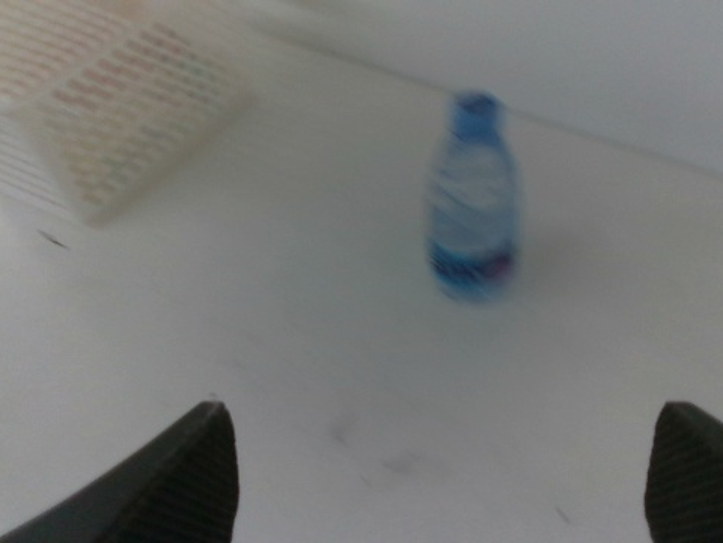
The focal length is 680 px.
distance from the dustbin @ 89,104 to the bottle @ 473,204 is roughly 33.9 cm
distance from the spot at pixel 128,340 to the spot at pixel 452,420 is roughly 25.1 cm
distance from the spot at pixel 351,439 to the spot at pixel 680,163 is roughly 37.8 cm
distance from the spot at pixel 469,306 to the spot at pixel 113,495 is roughly 44.0 cm
Relative to the camera, the dustbin @ 89,104 sits at a depth of 57.9 cm.
The spot at pixel 113,495 and the spot at pixel 452,420 differ in depth, and the closer of them is the spot at pixel 113,495.
Seen from the camera, of the bottle @ 473,204 and the spot at pixel 128,340 the further one is the spot at pixel 128,340.
